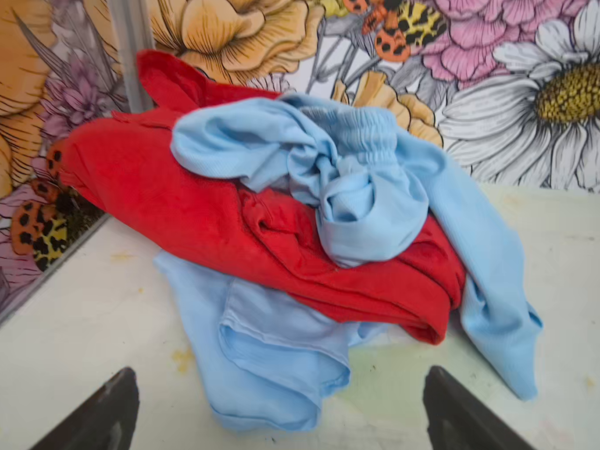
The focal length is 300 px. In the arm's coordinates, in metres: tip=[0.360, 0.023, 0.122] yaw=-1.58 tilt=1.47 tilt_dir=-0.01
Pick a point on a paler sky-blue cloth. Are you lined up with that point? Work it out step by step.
Paler sky-blue cloth: at (303, 144)
Spot straight below the gripper: below the image
Error right in the image: about 0.017 m
Error up in the image: about 0.172 m
Image right, in the arm's axes = (cos(yaw), sin(yaw)) = (cos(-1.58), sin(-1.58)) = (-0.009, -1.000)
Image up, in the arm's axes = (-sin(yaw), cos(yaw)) = (1.000, -0.009)
Move = error right * image right + error up * image up = 0.017 * (-0.009, -1.000) + 0.172 * (1.000, -0.009) = (0.172, -0.019) m
Target = tip + move = (0.360, 0.023) + (0.172, -0.019) = (0.532, 0.004) m
Length of the move = sqrt(0.172^2 + (-0.019)^2) = 0.173 m
Lined up (within 0.02 m)? 0.173 >= 0.02, so no
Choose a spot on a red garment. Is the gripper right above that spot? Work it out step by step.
Red garment: at (247, 233)
Spot straight below the gripper: below the image
Error right in the image: about -0.021 m
Error up in the image: about 0.113 m
Image right, in the arm's axes = (cos(yaw), sin(yaw)) = (cos(-1.58), sin(-1.58)) = (-0.009, -1.000)
Image up, in the arm's axes = (-sin(yaw), cos(yaw)) = (1.000, -0.009)
Move = error right * image right + error up * image up = -0.021 * (-0.009, -1.000) + 0.113 * (1.000, -0.009) = (0.113, 0.020) m
Target = tip + move = (0.360, 0.023) + (0.113, 0.020) = (0.473, 0.043) m
Length of the move = sqrt(0.113^2 + 0.020^2) = 0.115 m
Lined up (within 0.02 m)? 0.115 >= 0.02, so no
